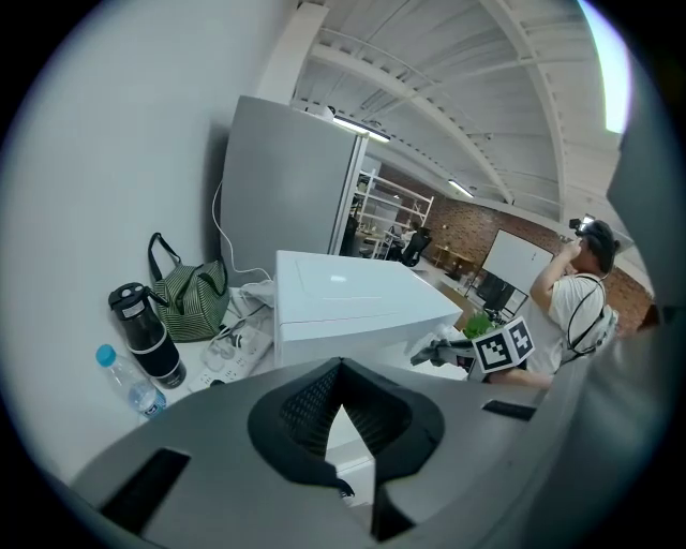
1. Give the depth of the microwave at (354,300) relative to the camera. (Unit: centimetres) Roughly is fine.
Roughly 29cm from the viewpoint.
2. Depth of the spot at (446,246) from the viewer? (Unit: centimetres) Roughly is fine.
Around 408cm.
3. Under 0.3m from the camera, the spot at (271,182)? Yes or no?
No
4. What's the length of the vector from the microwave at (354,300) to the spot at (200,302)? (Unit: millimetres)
374mm
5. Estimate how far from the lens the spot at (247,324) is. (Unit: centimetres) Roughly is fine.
44cm or so.
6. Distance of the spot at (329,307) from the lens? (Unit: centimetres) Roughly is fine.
That's 25cm.
